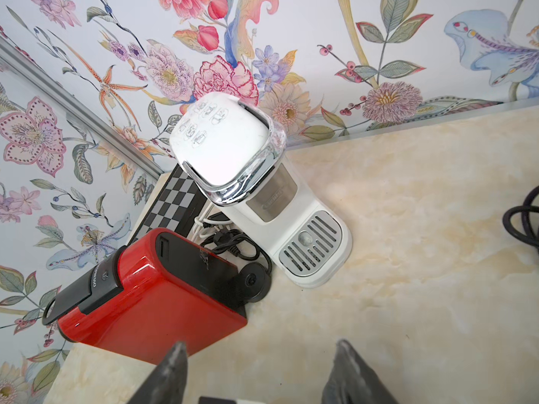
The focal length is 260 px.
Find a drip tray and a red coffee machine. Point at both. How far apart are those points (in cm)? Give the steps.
Drip tray: pixel (313, 244), depth: about 39.4 cm
Red coffee machine: pixel (160, 294), depth: about 31.5 cm
Gap across the image: about 21.0 cm
Depth gap = 39.4 - 31.5 = 7.9 cm
Distance = sqrt(gap across the image^2 + depth gap^2) = sqrt(21.0^2 + 7.9^2) = 22.4 cm
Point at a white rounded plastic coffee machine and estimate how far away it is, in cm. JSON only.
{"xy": [227, 142], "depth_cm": 24.4}
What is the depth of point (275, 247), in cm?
42.1
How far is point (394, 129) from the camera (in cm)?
45.4
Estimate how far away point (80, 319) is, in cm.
32.8
